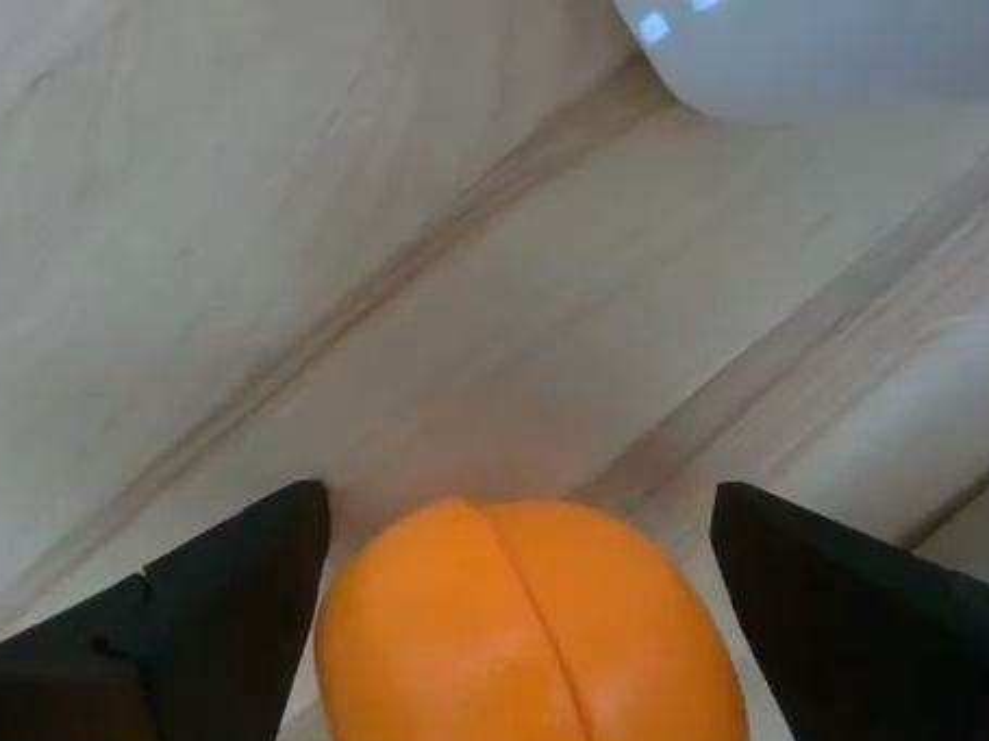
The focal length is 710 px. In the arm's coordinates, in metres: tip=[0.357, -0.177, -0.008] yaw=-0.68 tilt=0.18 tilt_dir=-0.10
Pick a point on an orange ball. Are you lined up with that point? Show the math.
Orange ball: at (522, 655)
Going straight down, the gripper lands at: (522, 521)
Error right in the picture ≈ -0.008 m
Error up in the picture ≈ -0.001 m
Picture right, in the arm's axes = (cos(yaw), sin(yaw)) = (cos(-0.68), sin(-0.68)) = (0.778, -0.629)
Picture up, in the arm's axes = (-sin(yaw), cos(yaw)) = (0.629, 0.778)
Move = error right · picture right + error up · picture up = -0.008 · (0.778, -0.629) + (-0.001) · (0.629, 0.778) = (-0.007, 0.004) m
Goal = tip + move = (0.357, -0.177) + (-0.007, 0.004) = (0.350, -0.173) m
Distance to move = √((-0.007)² + 0.004²) = 0.008 m
Lined up (within 0.02 m)? 0.008 < 0.02, so yes
